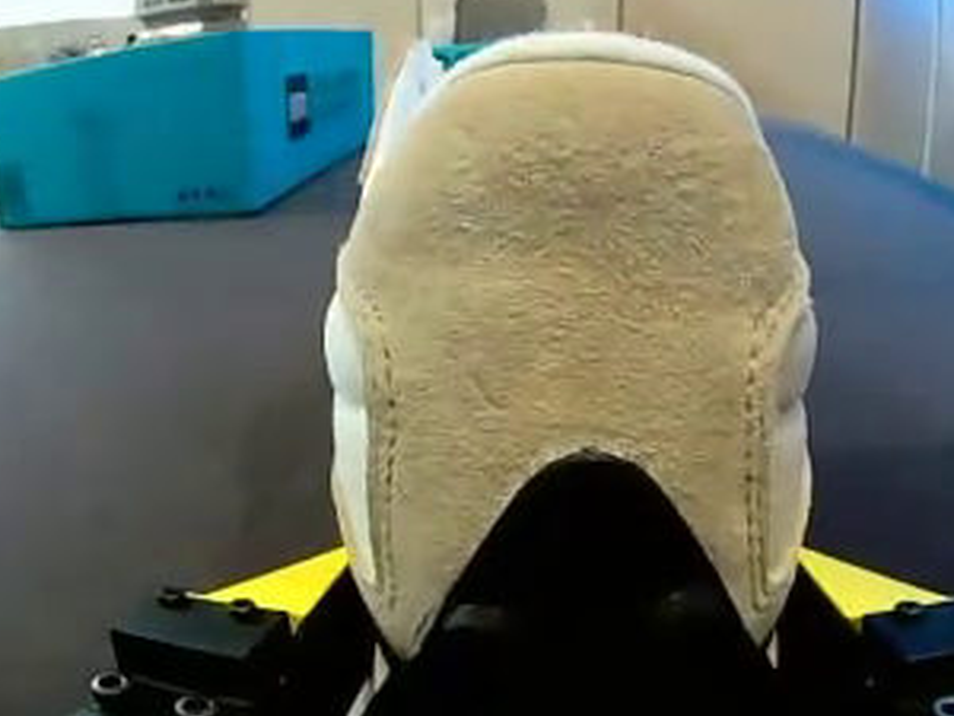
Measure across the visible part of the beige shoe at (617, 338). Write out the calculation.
Actual size ≈ 6.7 cm
Edge pixels: (325, 351), (812, 330)
Size in the image = √((812 - 325)² + (351 - 330)²) = 487 px
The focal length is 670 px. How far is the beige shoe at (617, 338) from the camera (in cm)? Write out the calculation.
Distance from the camera = focal length × actual size / size in the image = 670 × 6.7 / 487 = 9.2 cm
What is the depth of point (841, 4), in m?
1.971
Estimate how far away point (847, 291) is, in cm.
33.9
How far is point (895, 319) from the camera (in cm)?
30.4
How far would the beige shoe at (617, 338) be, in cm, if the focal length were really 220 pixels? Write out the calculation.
Distance from the camera = focal length × actual size / size in the image = 220 × 6.7 / 487 = 3.0 cm
